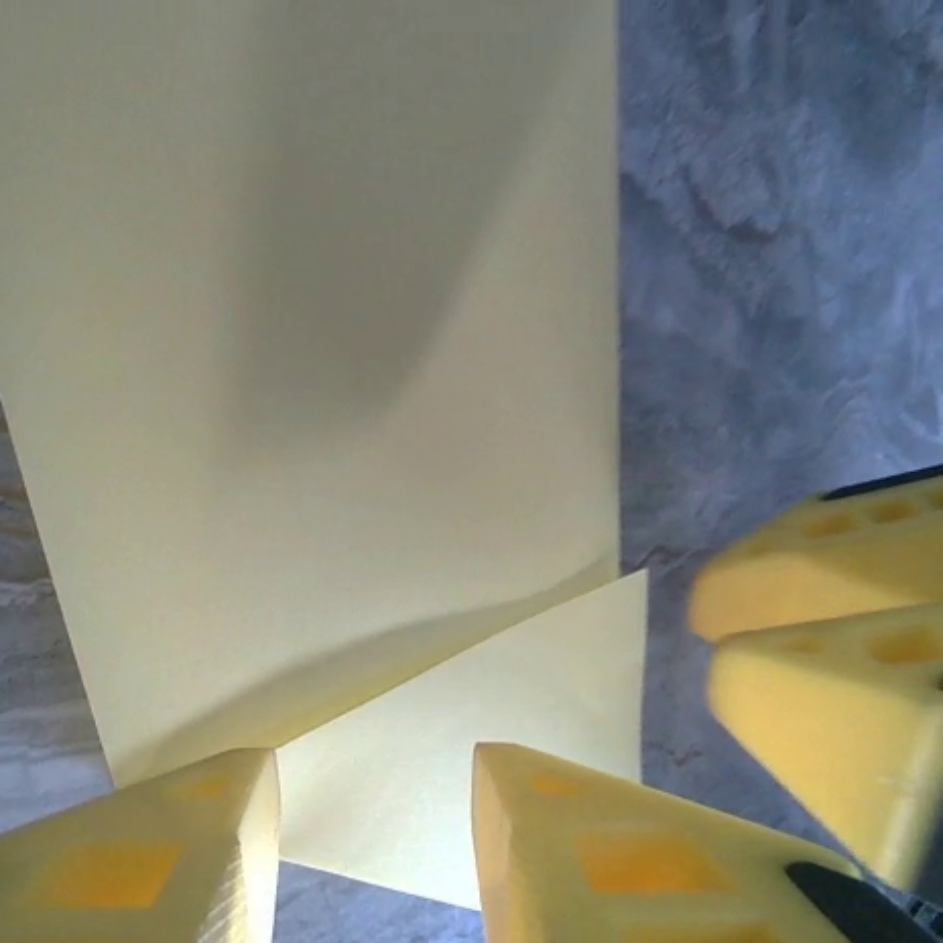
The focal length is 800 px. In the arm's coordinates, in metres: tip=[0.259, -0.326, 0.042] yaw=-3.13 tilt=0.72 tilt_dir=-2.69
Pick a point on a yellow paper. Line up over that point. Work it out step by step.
Yellow paper: pixel (289, 248)
Going straight down, the gripper lands at: (250, 708)
Error right in the image ≈ 0.007 m
Error up in the image ≈ 0.064 m
Image right, in the arm's axes = (cos(yaw), sin(yaw)) = (cos(-3.13), sin(-3.13)) = (-1.000, -0.012)
Image up, in the arm's axes = (-sin(yaw), cos(yaw)) = (0.012, -1.000)
Move = error right × image right + error up × image up = 0.007 × (-1.000, -0.012) + 0.064 × (0.012, -1.000) = (-0.006, -0.064) m
New position = tip + move = (0.259, -0.326) + (-0.006, -0.064) = (0.253, -0.390) m
Length of the move = √((-0.006)² + (-0.064)²) = 0.064 m
Lined up before moving (within 0.02 m)? 0.064 ≥ 0.02, so no
